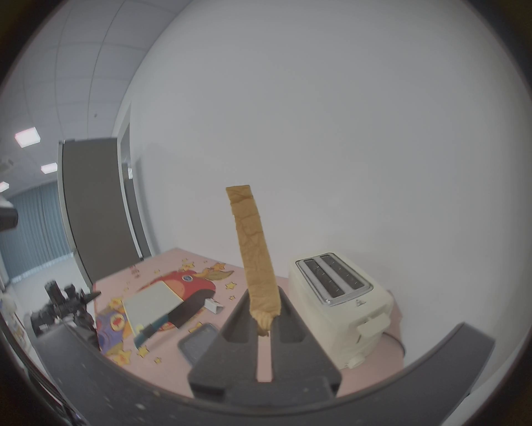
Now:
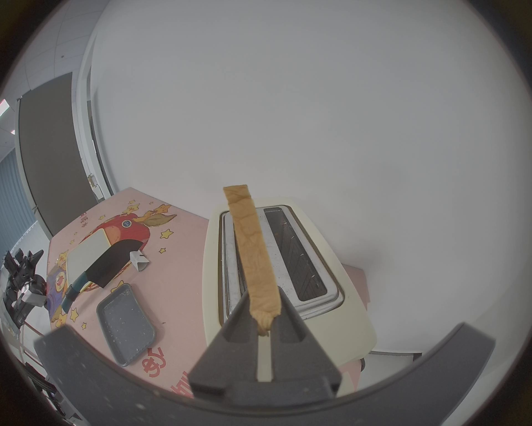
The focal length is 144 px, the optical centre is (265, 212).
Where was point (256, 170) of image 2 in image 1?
[305, 234]
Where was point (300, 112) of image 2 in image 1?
[329, 197]
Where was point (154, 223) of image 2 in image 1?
[215, 277]
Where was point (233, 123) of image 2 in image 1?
[288, 205]
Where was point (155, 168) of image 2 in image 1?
[213, 233]
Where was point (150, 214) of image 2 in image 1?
[209, 270]
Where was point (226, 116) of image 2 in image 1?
[282, 201]
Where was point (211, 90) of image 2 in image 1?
[269, 183]
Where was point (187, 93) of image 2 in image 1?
[249, 183]
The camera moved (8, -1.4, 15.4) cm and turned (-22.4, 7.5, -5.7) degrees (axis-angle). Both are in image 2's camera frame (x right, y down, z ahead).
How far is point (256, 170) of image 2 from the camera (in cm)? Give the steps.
Same point in image 1: (305, 234)
Lens distortion: small
Corrected for the turn = (305, 234) rotated by (22.4, -7.5, 5.7) degrees = (286, 180)
Parallax in x = 286 - 256 = 30 px
Pixels from centre = 286 - 265 = 21 px
Depth = (focal length × move right - pixels from centre × move ahead) / parallax = (144 × 8 - 21 × 15.4) / 30 = (1152 - 323.4) / 30 = 828.6 / 30 = 27.6 cm
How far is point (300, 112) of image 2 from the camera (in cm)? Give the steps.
Same point in image 1: (329, 197)
Lens distortion: too large to triangulate
Depth by eye ≈ 18.7 cm
